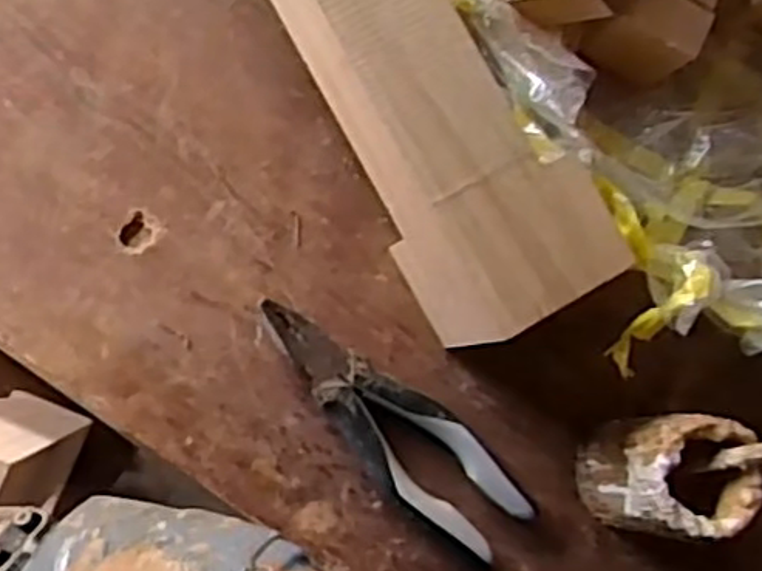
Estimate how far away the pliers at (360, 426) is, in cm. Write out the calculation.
Opposite edges: (264, 299), (529, 520)
True span across the line of sight ≈ 20.0 cm
Apparent span = √((529 - 264)² + (520 - 299)²) = 345 px
Focal length ≈ 950 px
Depth = focal length · true span / apparent span = 950 · 20.0 / 345 = 55.1 cm
